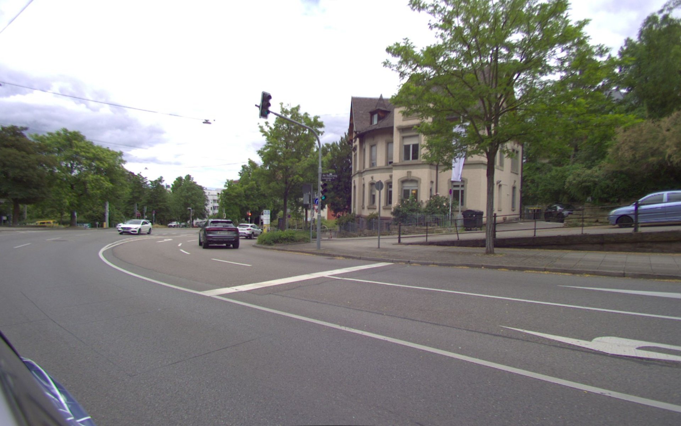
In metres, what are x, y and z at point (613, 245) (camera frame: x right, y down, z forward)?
(9.16, 1.07, 11.66)

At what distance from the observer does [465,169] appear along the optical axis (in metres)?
27.6

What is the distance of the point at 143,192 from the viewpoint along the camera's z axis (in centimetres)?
6853

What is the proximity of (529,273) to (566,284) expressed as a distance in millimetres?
1598

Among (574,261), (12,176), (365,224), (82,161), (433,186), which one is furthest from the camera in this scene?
(82,161)

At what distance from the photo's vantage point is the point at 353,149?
40.1 metres

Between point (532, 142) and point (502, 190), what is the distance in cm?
2068

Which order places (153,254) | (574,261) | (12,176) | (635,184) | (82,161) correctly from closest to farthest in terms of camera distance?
(574,261), (153,254), (635,184), (12,176), (82,161)

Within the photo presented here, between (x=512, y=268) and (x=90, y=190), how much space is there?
46.8 metres

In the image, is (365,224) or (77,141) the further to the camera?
(77,141)

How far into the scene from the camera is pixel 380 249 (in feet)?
50.7

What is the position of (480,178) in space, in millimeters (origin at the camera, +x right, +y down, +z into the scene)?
(11027, -2492, 26876)

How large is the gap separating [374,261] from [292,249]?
20.7 feet

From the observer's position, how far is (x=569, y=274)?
8598 mm

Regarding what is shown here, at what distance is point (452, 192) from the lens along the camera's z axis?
78.2 ft

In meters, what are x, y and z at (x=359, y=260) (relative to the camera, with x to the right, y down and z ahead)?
(0.91, 1.75, 13.24)

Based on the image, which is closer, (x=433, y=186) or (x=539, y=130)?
(x=539, y=130)

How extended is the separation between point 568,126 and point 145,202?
223 feet

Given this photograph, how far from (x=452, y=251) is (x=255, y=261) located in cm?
744

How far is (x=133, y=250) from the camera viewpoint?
19.0 metres

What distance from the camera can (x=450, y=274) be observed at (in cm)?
934

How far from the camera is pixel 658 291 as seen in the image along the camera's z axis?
6532 millimetres
